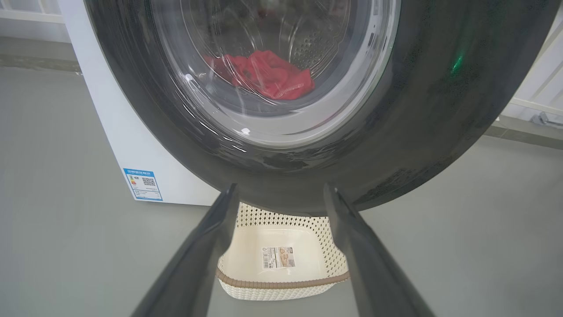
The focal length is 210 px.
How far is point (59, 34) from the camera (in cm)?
114.6
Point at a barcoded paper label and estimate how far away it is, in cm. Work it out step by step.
Location: (278, 259)
Opposite edges: (262, 257), (294, 257)
Apparent span = 294 - 262 = 32 px
Actual span ≈ 8.0 cm
Depth = focal length × actual span / apparent span = 210 × 8.0 / 32 = 52.5 cm
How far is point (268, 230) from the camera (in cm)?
59.1
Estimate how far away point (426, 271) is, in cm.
57.6
